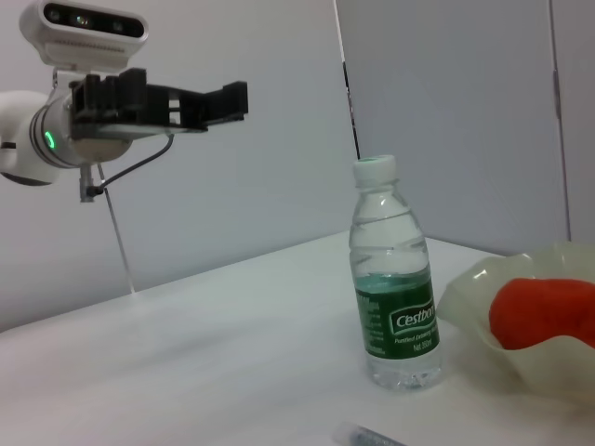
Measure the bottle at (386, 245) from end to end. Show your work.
True span ~ 17.7 cm
Opposite edges: (374, 157), (408, 389)
Span in the image = sqrt((408 - 374)**2 + (389 - 157)**2) = 234 px
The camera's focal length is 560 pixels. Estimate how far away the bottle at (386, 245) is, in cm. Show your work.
Distance = focal length * true span / span in the image = 560 * 17.7 / 234 = 42.4 cm
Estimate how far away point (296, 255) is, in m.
0.868
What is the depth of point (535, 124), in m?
0.608
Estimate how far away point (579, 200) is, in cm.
58.2
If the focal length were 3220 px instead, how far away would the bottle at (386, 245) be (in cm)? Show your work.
Distance = focal length * true span / span in the image = 3220 * 17.7 / 234 = 243.6 cm
